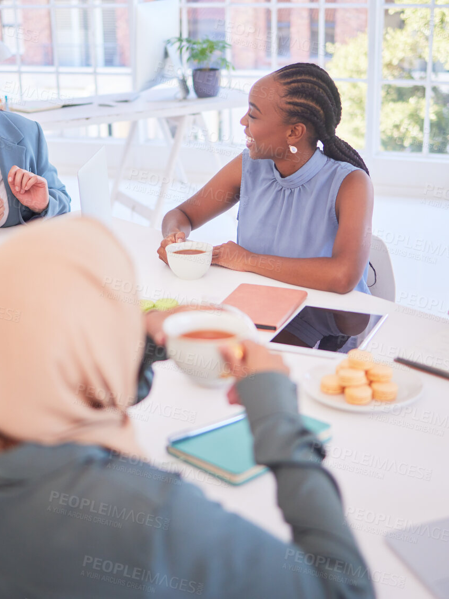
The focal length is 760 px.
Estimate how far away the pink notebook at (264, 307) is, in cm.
167.6
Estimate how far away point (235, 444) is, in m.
1.090
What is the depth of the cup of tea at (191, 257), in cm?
185.4
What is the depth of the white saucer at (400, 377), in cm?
126.6
